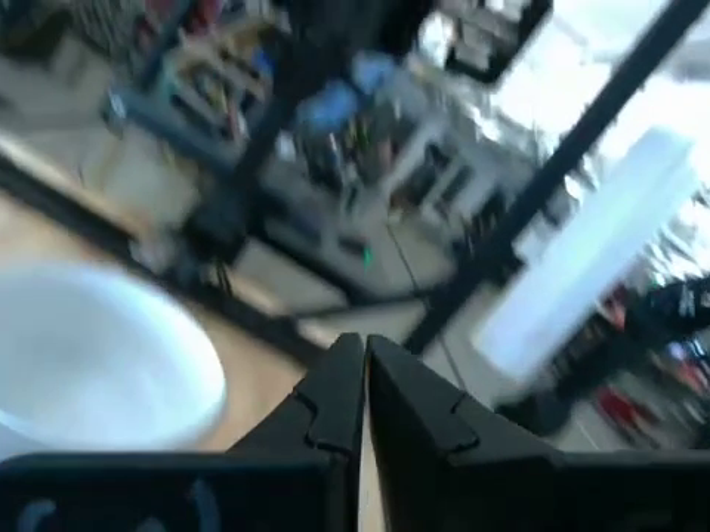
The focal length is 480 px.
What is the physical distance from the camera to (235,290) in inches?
32.36

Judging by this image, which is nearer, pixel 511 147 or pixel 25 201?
pixel 25 201

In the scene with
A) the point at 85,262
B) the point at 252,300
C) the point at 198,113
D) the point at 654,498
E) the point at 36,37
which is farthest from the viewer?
the point at 36,37

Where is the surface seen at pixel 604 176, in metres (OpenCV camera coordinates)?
(1.717, -0.619, 3.438)

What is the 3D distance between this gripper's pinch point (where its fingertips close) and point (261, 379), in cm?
59.1

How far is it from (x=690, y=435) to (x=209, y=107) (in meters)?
3.908

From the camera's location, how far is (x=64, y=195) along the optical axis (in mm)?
730

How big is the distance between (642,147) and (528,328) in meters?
1.435

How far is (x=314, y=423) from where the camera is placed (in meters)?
0.064

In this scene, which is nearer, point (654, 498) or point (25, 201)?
point (654, 498)

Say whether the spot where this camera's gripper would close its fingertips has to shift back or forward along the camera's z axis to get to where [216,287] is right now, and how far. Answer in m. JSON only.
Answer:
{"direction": "forward", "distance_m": 0.679}

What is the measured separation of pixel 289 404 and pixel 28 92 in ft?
13.269

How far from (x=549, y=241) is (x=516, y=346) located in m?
0.803

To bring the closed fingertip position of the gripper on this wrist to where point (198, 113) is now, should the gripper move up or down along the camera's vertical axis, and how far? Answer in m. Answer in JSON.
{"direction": "up", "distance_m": 0.417}

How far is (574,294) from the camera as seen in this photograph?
3.478m

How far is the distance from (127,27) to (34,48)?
2.981 ft

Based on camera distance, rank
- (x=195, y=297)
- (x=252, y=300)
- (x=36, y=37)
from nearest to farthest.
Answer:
(x=195, y=297) < (x=252, y=300) < (x=36, y=37)

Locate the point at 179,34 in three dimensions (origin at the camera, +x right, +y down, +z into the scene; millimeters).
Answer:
(-394, -518, 1046)

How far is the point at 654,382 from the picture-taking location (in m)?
3.616

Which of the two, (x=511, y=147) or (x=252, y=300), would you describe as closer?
(x=252, y=300)

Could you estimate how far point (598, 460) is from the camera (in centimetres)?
3.6

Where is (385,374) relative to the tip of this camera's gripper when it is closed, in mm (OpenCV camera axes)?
(3, -1, -26)

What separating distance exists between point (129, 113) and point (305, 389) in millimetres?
1136

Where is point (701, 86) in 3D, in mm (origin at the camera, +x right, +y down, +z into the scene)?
(2218, -1153, 3227)

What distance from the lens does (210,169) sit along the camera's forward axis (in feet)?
3.454

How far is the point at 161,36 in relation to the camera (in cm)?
104.5

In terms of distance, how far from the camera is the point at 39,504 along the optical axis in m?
0.033
